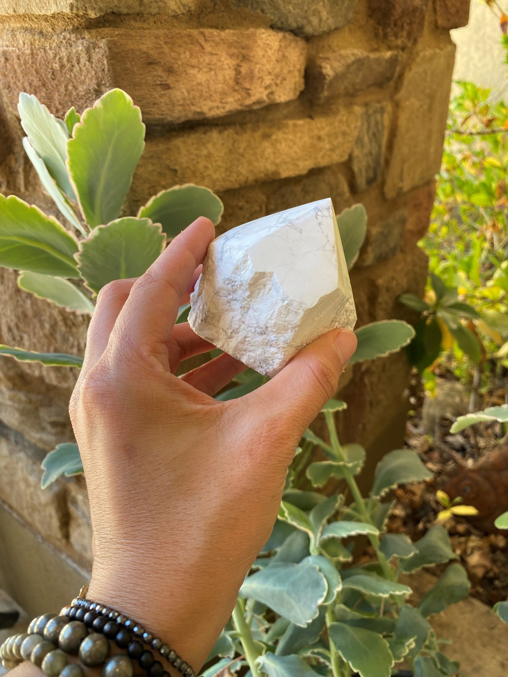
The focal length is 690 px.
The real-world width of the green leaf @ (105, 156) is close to 56 mm.
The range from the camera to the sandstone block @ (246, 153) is 702 mm.
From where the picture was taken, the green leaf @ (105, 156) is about 537 mm away.
